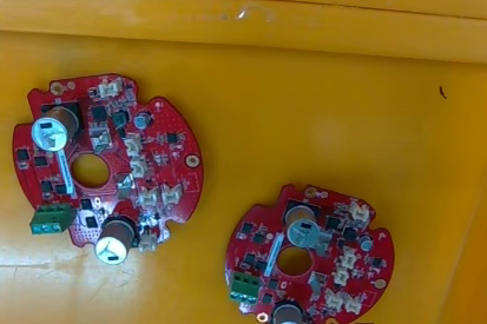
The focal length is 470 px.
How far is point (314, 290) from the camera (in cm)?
25.8
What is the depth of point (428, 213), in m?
0.262
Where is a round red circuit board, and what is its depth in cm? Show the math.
Pixel: (348, 268)
Endpoints: (233, 232), (385, 287)
Size in pixels = √((385 - 233)² + (287 - 232)²) = 162 px
True size ≈ 9.1 cm
Depth = focal length × true size / size in pixels = 470 × 9.1 / 162 = 26.4 cm
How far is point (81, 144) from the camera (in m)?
0.217
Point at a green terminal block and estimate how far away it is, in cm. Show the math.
Pixel: (51, 218)
Endpoints: (32, 219), (74, 219)
Size in pixels = 74 - 32 = 42 px
True size ≈ 1.9 cm
Depth = focal length × true size / size in pixels = 470 × 1.9 / 42 = 21.3 cm
